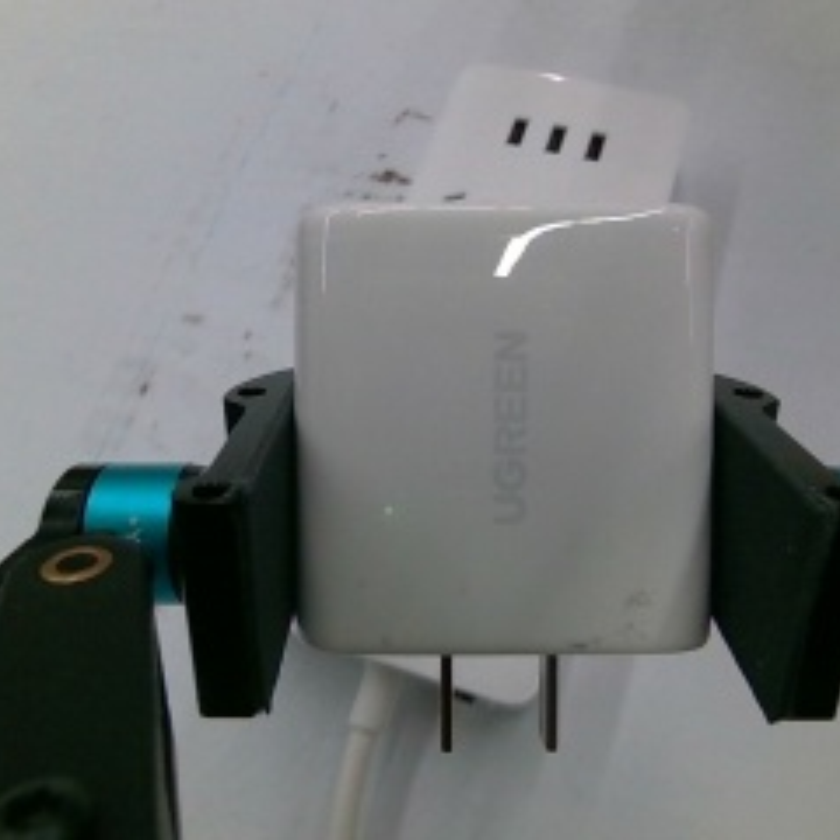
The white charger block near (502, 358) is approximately 4.9cm in width.
